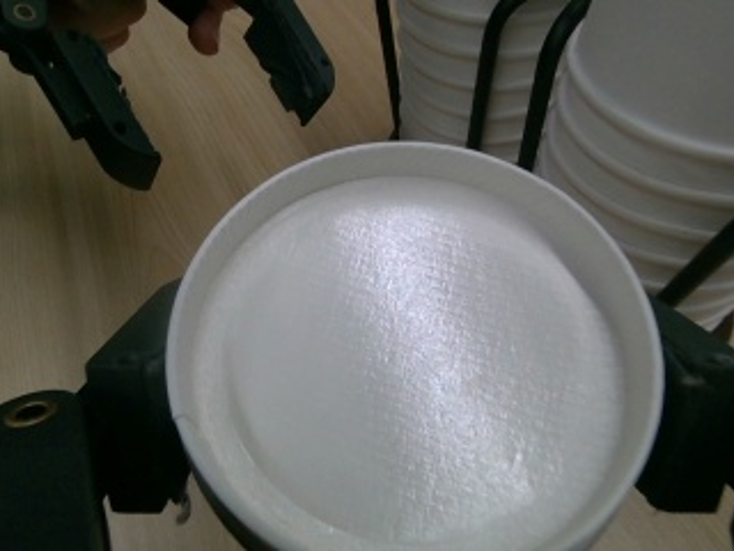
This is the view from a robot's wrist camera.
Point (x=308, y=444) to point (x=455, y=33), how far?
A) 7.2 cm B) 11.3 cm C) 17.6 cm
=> C) 17.6 cm
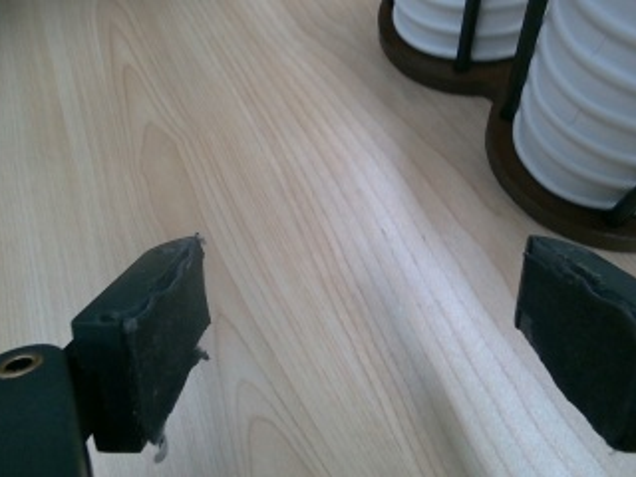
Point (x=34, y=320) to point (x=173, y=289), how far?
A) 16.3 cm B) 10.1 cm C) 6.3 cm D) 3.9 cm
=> A) 16.3 cm
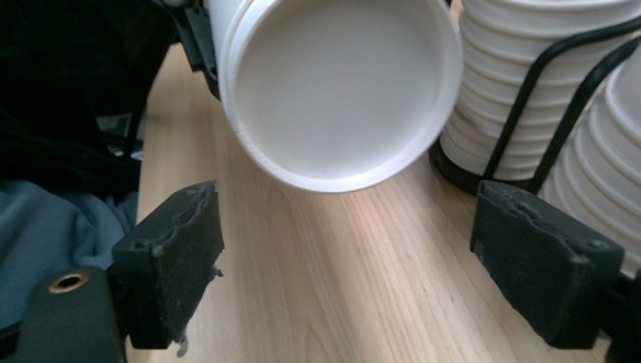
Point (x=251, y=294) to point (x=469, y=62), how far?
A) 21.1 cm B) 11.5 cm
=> A) 21.1 cm
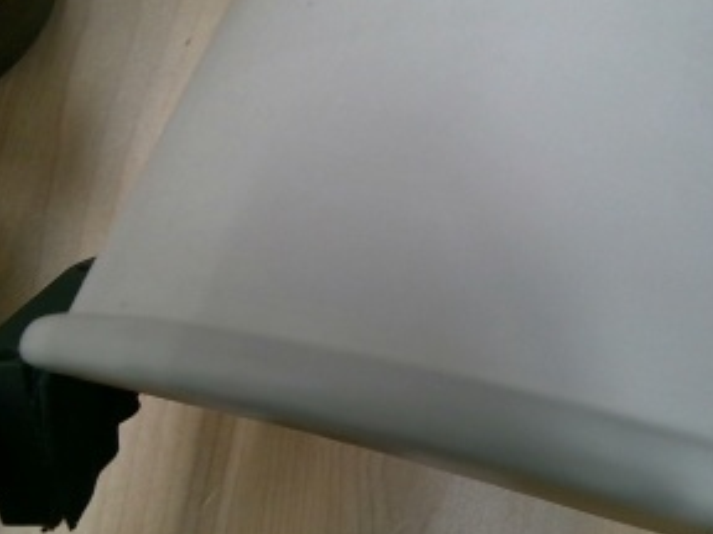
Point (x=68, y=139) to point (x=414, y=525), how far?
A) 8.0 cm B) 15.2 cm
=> B) 15.2 cm
